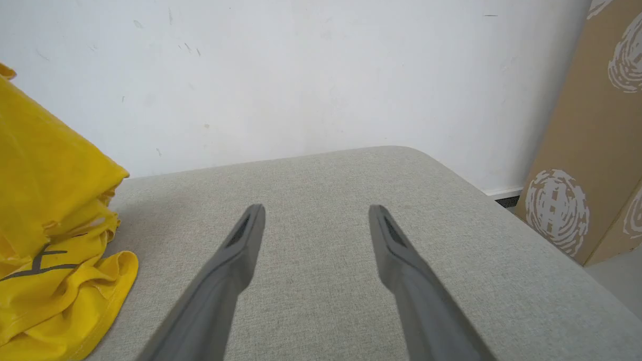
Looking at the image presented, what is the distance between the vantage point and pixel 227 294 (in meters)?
0.07

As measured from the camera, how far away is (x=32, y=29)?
434 millimetres

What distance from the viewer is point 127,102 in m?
0.52

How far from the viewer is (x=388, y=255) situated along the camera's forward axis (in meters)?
0.08

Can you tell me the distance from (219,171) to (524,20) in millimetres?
725

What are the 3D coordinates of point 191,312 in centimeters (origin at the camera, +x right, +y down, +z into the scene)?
(-3.1, 3.2, 6.1)

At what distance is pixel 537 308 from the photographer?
214 millimetres

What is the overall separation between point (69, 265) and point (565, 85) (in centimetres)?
92.7

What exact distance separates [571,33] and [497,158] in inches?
13.30

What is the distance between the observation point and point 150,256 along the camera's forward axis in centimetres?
26.6

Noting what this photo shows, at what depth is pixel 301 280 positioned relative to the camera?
23.8 cm

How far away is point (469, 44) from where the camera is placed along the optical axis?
1.875 ft

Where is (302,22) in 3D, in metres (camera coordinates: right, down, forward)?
(-0.037, -0.306, 0.502)

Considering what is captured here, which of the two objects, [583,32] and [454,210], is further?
[583,32]

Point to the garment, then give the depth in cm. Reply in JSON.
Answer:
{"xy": [39, 243], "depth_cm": 20.1}

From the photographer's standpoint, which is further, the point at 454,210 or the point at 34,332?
the point at 454,210

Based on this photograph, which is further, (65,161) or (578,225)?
(578,225)

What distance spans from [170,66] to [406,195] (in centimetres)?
50.2
